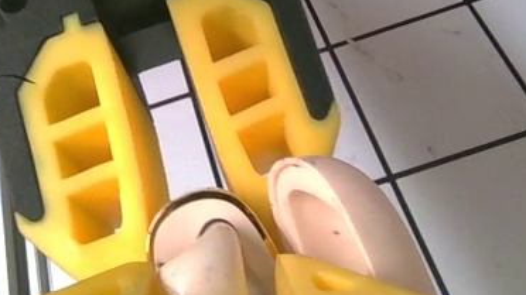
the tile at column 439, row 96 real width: 9 cm
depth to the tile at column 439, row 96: 35 cm
